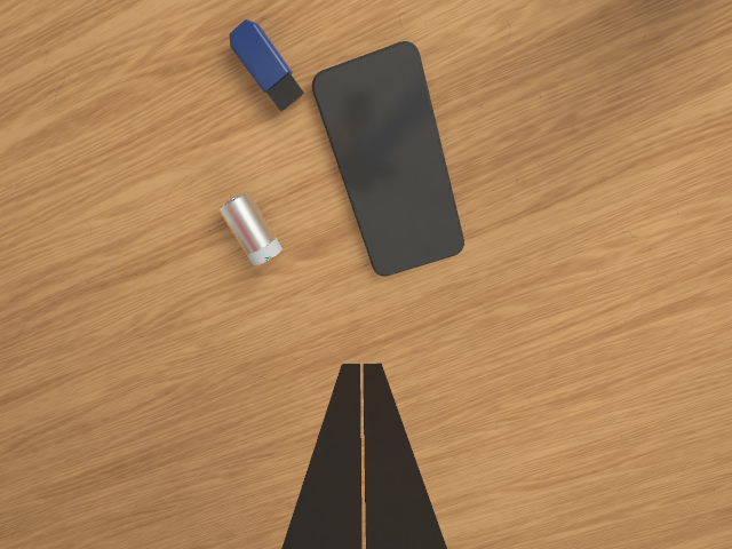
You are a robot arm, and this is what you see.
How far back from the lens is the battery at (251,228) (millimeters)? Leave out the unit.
290
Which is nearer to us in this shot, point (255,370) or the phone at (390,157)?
phone at (390,157)
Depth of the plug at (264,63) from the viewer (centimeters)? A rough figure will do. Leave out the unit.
26
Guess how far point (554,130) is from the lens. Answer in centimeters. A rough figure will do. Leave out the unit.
29
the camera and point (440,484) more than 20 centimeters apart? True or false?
true
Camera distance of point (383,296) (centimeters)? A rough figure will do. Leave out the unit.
34
